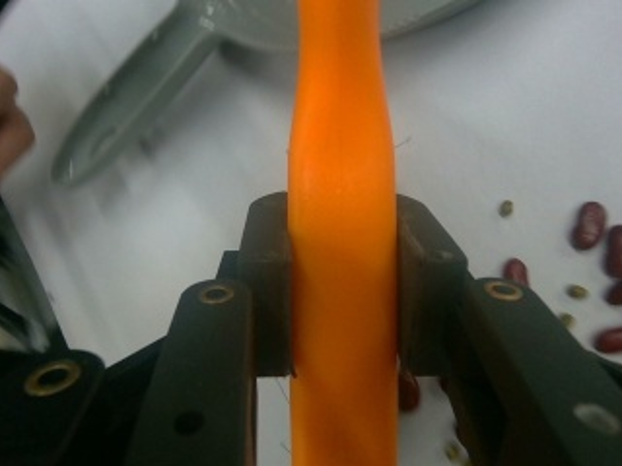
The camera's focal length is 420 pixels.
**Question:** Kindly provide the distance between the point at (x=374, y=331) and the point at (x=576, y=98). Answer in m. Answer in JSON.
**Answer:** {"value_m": 0.126}

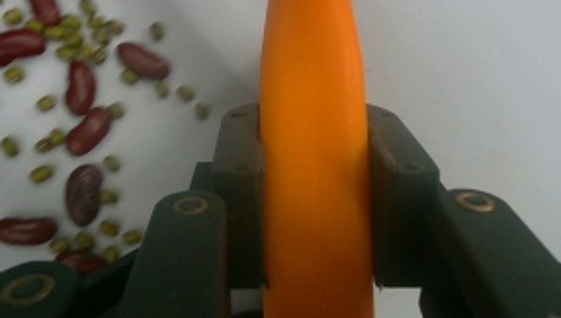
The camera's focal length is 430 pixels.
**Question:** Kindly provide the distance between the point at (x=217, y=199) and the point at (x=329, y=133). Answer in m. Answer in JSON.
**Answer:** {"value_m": 0.023}

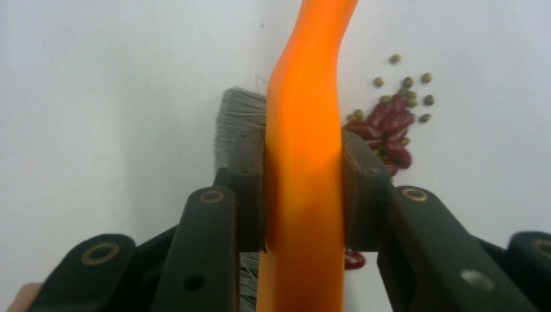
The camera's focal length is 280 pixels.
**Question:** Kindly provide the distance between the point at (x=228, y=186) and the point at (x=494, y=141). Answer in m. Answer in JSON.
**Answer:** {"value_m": 0.137}

